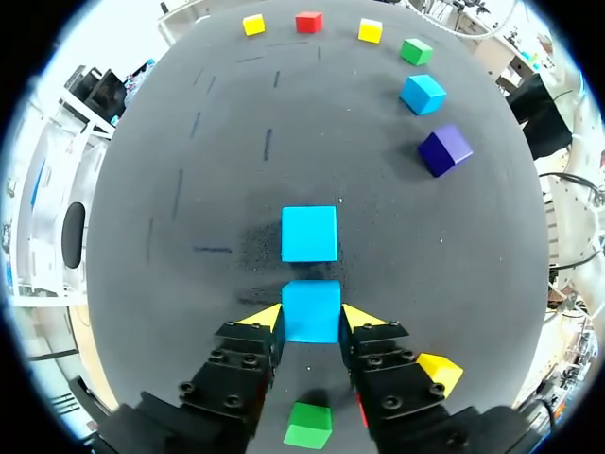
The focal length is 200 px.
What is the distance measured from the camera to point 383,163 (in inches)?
5.62

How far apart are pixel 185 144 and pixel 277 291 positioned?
16.5cm

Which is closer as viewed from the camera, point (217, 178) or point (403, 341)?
point (403, 341)

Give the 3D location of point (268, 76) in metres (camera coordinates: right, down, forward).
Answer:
(-0.046, -0.169, 0.165)

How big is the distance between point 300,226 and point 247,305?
2.85 inches

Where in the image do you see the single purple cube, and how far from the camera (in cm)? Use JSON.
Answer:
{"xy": [443, 148], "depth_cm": 11.4}

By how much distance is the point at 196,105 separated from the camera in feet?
0.538

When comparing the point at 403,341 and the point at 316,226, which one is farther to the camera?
the point at 316,226

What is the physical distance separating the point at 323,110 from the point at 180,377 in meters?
0.285

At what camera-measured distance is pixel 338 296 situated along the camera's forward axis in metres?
0.094

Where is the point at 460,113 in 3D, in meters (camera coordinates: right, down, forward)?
(0.173, -0.136, 0.151)

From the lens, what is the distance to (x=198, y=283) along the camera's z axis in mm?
134

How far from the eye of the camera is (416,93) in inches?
5.18

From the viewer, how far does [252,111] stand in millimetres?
156

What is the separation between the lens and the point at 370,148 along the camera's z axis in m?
0.145

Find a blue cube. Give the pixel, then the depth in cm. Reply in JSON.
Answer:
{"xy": [310, 306], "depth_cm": 9.4}

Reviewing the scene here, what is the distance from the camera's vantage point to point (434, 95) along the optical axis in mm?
121

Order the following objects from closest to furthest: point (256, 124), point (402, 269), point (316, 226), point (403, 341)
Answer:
point (403, 341) → point (316, 226) → point (402, 269) → point (256, 124)

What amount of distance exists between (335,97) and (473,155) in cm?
15.1

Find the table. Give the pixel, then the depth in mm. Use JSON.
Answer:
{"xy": [188, 143], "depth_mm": 155}
